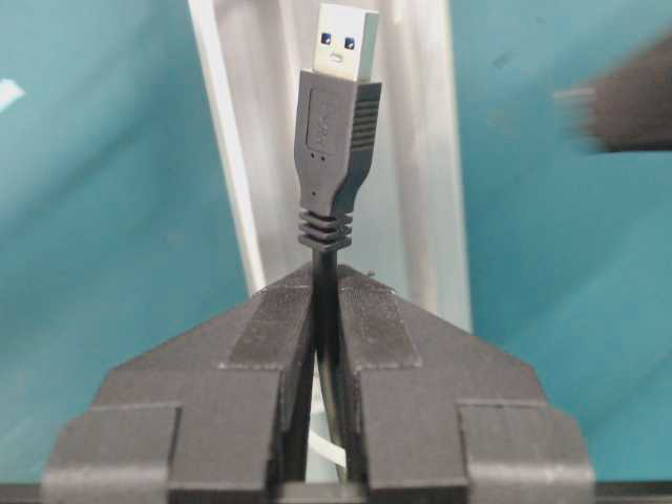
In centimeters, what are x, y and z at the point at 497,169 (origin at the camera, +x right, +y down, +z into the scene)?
(5.3, -3.0, 21.8)

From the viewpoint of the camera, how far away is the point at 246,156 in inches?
7.45

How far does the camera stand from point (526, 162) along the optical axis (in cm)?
22.0

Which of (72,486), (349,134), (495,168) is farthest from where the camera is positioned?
(495,168)

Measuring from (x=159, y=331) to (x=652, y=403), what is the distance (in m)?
0.195

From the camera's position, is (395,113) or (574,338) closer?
(395,113)

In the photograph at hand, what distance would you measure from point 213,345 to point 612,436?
8.88 inches

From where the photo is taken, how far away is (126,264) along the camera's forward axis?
19.5 cm

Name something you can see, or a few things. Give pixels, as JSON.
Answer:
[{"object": "usb cable", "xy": [336, 126]}]

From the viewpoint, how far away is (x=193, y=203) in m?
0.194

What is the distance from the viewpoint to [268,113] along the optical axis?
0.186m

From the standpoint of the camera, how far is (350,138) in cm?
13.4

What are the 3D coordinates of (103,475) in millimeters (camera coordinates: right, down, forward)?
(-22, 21, 67)

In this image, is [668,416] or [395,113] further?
[668,416]

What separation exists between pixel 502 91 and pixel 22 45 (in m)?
0.136

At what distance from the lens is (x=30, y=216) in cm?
18.4

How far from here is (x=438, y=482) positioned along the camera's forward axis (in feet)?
0.220

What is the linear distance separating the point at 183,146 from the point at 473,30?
9.1 cm
